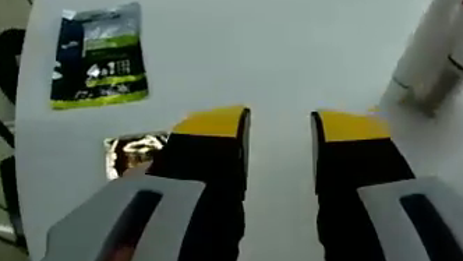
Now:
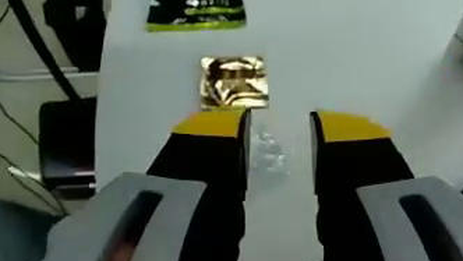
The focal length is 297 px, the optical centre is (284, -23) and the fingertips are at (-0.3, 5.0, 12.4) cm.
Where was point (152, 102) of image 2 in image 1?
[65, 190]
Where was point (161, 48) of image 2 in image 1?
[66, 128]
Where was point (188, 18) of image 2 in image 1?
[90, 92]
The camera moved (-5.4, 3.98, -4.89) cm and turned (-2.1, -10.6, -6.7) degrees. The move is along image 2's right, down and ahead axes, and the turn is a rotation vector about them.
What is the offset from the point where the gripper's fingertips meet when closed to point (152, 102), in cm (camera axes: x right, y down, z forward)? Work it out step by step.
Same point in image 1: (65, 190)
Lens distortion: too large to triangulate
Depth ≈ 23.7 cm
Right of the camera ≈ -12.2 cm
Down from the camera ≈ 11.5 cm
From the fingertips = (right, down, depth) - fingertips = (-12.2, 11.5, 23.7) - (-0.3, 5.0, 12.4) = (-11.9, 6.5, 11.3) cm
Between the fingers? no
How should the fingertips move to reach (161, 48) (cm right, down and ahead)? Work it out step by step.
Same point in image 1: (66, 128)
Lens distortion: too large to triangulate
Depth ≈ 29.0 cm
Right of the camera ≈ -13.1 cm
Down from the camera ≈ 7.5 cm
From the fingertips = (right, down, depth) - fingertips = (-13.1, 7.5, 29.0) - (-0.3, 5.0, 12.4) = (-12.8, 2.5, 16.6) cm
Between the fingers? no
